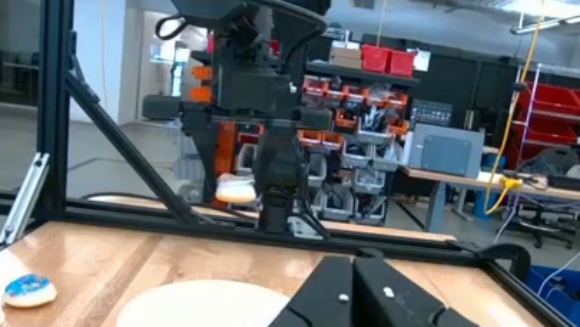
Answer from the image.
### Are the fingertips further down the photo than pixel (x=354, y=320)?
no

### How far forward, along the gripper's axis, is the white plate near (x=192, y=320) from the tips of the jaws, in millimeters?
319 mm

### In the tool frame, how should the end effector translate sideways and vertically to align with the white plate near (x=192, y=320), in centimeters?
left: 13.3 cm and down: 25.3 cm

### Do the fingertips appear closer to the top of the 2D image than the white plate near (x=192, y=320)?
yes

